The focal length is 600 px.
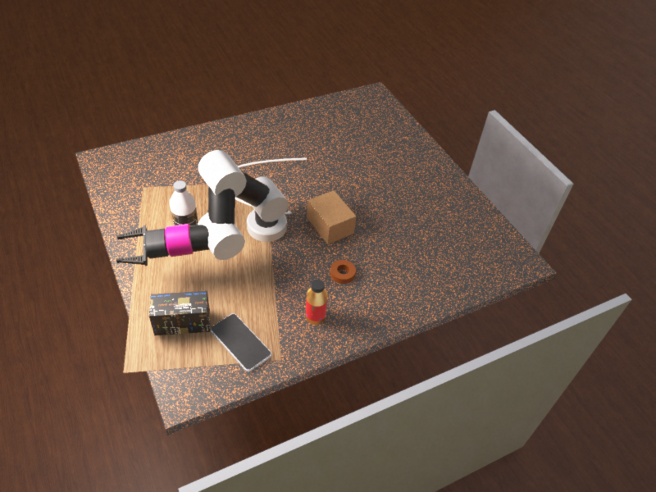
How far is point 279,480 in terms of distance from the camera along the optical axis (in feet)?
4.00

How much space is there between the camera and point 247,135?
192.7 cm

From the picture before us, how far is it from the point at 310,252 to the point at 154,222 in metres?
0.44

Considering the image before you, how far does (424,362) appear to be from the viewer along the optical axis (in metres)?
2.26

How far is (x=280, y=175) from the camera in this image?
1811 millimetres

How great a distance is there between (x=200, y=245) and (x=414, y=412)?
2.018 feet

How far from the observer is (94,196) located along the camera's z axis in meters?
1.71

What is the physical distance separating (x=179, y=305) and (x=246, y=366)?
0.678 ft

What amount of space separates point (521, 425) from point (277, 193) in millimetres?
1032

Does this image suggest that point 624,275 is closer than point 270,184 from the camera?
No

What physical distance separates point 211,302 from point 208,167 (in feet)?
1.10

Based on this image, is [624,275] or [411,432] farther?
[624,275]

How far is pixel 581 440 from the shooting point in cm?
208.8

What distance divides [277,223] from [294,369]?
43.1 centimetres

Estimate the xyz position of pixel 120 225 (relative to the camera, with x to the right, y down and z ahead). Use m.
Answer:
(-0.567, -0.055, 1.637)

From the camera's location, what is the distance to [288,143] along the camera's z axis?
191.5cm

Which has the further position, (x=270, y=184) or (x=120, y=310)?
(x=120, y=310)

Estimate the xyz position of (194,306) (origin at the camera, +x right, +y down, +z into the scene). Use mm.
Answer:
(-306, 139, 1379)

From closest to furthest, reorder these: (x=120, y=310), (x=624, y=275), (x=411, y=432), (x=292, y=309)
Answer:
1. (x=411, y=432)
2. (x=292, y=309)
3. (x=120, y=310)
4. (x=624, y=275)

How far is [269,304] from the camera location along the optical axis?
1.49 m

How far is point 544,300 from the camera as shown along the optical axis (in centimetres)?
248.9

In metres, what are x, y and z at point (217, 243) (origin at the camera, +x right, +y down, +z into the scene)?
(-0.255, -0.005, 1.385)

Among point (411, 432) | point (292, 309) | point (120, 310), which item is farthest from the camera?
point (120, 310)
